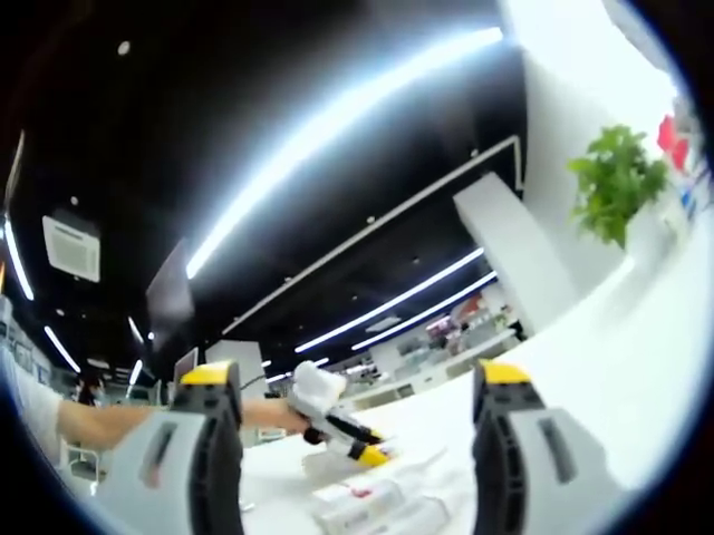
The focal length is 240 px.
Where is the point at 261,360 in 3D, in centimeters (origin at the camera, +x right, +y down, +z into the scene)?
(-217.5, 222.7, 474.3)

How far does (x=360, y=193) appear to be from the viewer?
103.70 inches

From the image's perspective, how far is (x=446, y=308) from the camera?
5.149 meters

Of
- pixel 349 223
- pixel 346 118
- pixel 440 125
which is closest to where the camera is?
pixel 346 118

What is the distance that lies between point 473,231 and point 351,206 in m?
1.678

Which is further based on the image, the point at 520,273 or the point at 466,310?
the point at 466,310

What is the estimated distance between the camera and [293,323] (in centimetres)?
469.9

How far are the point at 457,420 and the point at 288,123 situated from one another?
6.993 feet

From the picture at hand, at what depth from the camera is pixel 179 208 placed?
185.2cm

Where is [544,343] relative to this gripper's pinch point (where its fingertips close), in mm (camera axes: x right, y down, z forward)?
(546, 179, 359)

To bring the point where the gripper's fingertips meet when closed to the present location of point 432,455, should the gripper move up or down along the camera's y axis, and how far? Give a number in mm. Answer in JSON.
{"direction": "down", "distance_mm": 206}

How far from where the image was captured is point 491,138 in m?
2.370

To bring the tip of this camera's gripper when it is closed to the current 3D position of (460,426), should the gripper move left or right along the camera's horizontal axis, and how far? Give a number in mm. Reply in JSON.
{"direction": "right", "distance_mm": 163}

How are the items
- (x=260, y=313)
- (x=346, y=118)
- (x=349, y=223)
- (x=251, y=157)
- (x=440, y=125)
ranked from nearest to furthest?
(x=346, y=118)
(x=251, y=157)
(x=440, y=125)
(x=349, y=223)
(x=260, y=313)

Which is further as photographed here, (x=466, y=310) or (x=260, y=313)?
(x=466, y=310)

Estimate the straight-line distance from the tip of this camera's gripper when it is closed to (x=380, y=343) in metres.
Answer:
5.542

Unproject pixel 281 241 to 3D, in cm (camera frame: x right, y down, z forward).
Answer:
(-94.2, -29.4, 285.1)

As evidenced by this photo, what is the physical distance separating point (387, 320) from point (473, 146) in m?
4.089

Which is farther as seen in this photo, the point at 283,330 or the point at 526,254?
the point at 283,330

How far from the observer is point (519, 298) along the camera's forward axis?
2.108 metres

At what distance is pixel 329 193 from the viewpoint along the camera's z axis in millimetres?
2506

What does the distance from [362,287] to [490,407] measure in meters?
4.255

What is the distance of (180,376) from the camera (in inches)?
29.23

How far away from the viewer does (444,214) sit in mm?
3298

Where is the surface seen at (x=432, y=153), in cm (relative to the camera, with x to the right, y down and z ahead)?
(89.8, -130.7, 241.2)

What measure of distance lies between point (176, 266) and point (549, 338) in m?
1.413

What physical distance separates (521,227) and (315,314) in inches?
156.95
